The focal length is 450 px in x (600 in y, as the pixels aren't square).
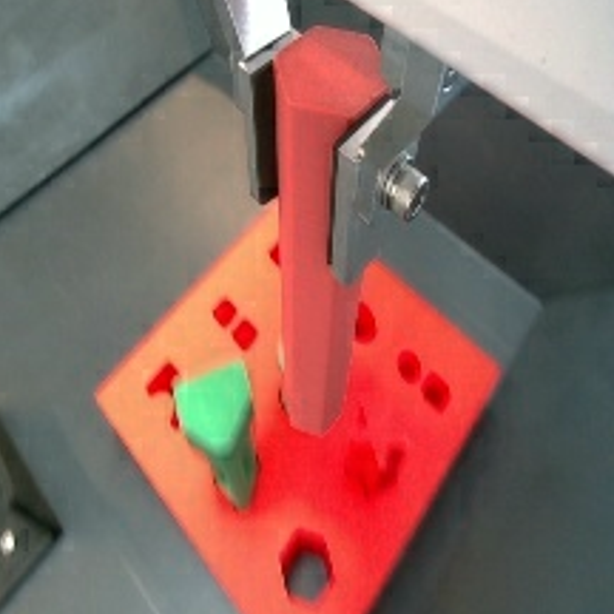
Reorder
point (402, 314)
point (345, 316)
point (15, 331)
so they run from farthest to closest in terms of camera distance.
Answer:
1. point (15, 331)
2. point (402, 314)
3. point (345, 316)

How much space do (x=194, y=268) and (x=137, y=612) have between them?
243mm

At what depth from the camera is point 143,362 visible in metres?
0.360

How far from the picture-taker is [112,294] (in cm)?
44.8

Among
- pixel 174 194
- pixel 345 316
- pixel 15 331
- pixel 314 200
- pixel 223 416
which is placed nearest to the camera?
pixel 314 200

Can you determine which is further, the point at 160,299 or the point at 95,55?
the point at 95,55

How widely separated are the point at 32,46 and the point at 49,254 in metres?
0.194

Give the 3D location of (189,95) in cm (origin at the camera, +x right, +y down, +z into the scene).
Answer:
(-15.7, -21.2, 58.2)

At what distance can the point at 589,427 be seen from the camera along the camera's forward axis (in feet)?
1.018

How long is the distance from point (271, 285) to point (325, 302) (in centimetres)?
23.0

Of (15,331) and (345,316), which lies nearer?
(345,316)

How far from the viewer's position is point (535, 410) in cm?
35.3

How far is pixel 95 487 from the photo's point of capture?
0.367 m

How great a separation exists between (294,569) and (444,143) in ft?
1.070

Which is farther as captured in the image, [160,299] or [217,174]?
[217,174]

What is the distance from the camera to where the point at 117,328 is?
0.431 m

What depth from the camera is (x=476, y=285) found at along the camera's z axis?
450mm

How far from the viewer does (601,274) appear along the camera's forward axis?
0.392 m

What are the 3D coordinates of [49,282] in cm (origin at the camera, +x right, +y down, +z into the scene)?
(-27.0, -1.9, 45.5)

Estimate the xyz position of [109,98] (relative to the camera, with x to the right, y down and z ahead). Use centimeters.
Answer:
(-25.0, -19.8, 54.8)

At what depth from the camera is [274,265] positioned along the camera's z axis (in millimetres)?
400

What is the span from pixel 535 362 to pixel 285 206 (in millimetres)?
329

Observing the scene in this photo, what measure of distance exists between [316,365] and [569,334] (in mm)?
296
